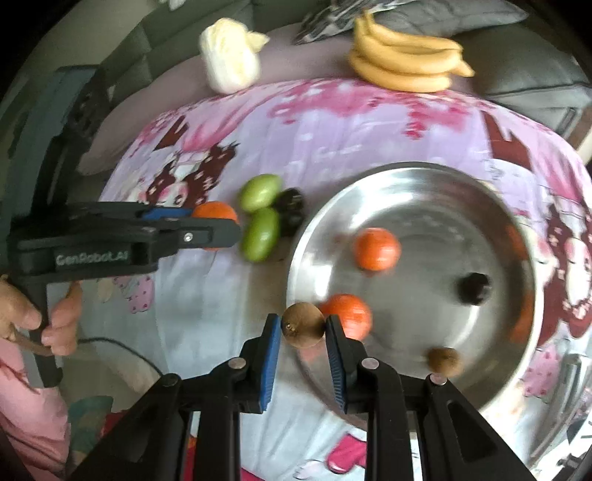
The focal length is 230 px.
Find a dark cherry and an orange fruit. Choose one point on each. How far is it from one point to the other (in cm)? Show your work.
Dark cherry: at (476, 284), depth ≈ 14.8 cm
Orange fruit: at (354, 313), depth ≈ 16.1 cm
Difference across the image ≈ 10.9 cm
Depth difference = 16.1 - 14.8 = 1.3 cm
Straight-line distance = √(difference across the image² + depth difference²) = √(10.9² + 1.3²) = 11.0 cm
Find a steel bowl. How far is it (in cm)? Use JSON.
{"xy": [453, 228], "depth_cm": 18.3}
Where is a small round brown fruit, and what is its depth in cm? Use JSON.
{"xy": [303, 321], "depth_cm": 11.7}
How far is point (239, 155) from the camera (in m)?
0.286
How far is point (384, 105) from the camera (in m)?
0.248
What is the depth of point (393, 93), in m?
0.254
